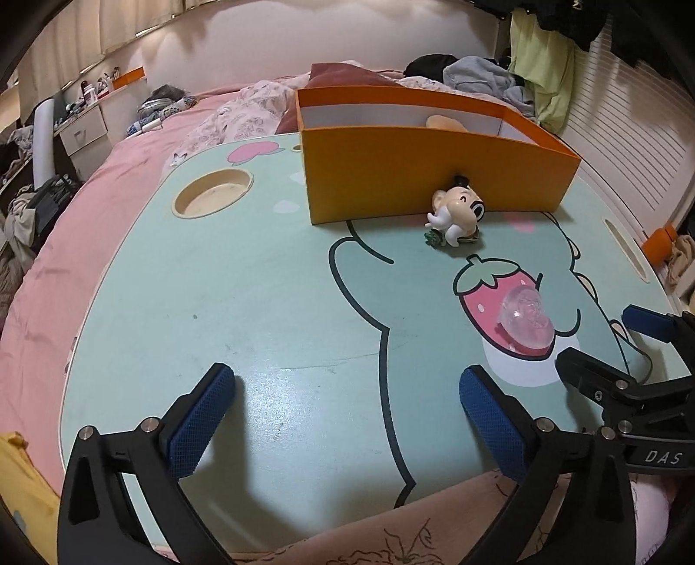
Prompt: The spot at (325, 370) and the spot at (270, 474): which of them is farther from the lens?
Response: The spot at (325, 370) sits farther back.

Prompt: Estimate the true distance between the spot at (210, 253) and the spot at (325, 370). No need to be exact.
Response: Looks like 11 cm.

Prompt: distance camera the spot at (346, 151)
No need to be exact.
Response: About 13 cm from the camera.

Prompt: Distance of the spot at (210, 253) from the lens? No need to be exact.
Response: 16 cm, roughly.

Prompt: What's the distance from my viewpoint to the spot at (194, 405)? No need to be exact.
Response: The depth is 8 cm.

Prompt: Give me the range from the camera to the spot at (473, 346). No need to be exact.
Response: 12 cm from the camera.

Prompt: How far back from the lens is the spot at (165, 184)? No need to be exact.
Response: 23 cm or so.

